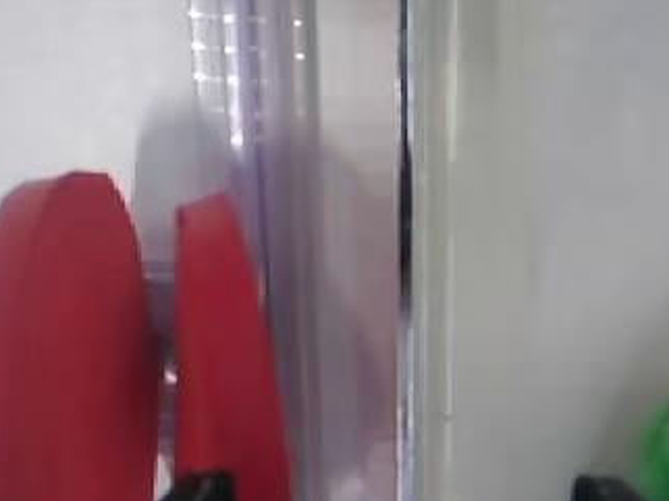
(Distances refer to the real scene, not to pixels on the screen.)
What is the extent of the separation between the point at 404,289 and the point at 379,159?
0.084ft

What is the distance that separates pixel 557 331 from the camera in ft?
0.640

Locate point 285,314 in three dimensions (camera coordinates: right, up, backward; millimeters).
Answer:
(-9, -12, -195)

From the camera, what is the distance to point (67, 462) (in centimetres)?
13.5

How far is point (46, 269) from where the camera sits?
130 mm

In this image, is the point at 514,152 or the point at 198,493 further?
the point at 514,152

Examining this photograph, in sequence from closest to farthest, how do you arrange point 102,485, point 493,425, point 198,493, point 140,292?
point 198,493
point 102,485
point 140,292
point 493,425

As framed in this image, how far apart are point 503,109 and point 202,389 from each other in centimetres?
8.6

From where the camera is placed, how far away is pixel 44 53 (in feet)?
0.602

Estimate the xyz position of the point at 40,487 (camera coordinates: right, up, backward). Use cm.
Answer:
(-3.5, -2.9, -12.5)

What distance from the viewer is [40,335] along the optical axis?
0.127 m

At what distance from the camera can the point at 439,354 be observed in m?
0.197

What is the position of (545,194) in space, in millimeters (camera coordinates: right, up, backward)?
(39, 10, -188)

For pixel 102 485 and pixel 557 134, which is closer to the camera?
pixel 102 485

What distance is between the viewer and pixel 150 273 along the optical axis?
190mm

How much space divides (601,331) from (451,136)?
0.049m

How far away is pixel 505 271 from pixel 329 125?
43 mm

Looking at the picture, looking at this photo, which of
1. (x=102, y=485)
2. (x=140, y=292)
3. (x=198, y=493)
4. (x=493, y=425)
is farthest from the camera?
(x=493, y=425)

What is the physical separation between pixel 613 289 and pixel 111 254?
0.094 metres

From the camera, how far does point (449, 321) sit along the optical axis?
7.68 inches

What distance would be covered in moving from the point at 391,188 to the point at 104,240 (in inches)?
2.19

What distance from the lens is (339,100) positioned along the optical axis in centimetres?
18.4

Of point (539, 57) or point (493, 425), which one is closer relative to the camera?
point (539, 57)
